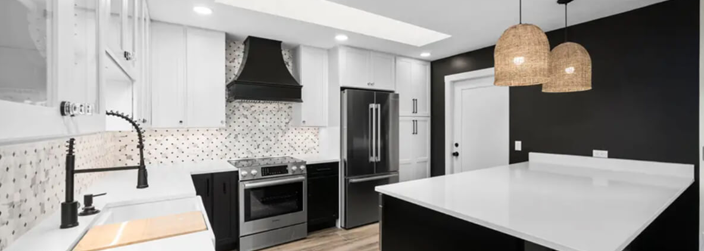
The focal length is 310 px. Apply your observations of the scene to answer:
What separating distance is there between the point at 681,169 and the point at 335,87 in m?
3.29

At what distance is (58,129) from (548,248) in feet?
5.87

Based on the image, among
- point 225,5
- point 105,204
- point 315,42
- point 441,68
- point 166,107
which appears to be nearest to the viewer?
point 105,204

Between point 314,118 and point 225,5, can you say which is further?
point 314,118

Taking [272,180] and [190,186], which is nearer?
[190,186]

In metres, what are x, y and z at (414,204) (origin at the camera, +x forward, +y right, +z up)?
(1.94, 0.40, -0.51)

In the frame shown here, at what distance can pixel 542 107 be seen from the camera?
3.28 meters

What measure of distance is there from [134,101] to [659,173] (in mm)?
3815

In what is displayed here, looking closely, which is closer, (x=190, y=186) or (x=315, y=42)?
(x=190, y=186)

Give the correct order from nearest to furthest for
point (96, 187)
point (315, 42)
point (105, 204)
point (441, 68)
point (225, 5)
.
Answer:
1. point (105, 204)
2. point (96, 187)
3. point (225, 5)
4. point (315, 42)
5. point (441, 68)

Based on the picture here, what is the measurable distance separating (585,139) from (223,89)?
372cm

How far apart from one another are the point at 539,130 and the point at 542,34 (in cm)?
201

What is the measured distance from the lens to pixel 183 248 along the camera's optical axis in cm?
111

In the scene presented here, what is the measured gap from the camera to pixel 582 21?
2921 mm

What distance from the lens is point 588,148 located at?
2902 mm

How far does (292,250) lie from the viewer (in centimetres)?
314

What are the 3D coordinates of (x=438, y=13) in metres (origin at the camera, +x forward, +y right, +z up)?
(2.71, 0.77, 1.00)

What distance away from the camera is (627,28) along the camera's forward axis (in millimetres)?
2657

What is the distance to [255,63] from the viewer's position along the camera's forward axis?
339 cm

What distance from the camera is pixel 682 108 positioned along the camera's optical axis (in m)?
2.34

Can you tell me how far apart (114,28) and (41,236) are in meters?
0.84

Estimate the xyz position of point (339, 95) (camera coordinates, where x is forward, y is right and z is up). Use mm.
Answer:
(3775, -145, 367)

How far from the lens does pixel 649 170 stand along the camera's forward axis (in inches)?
98.8
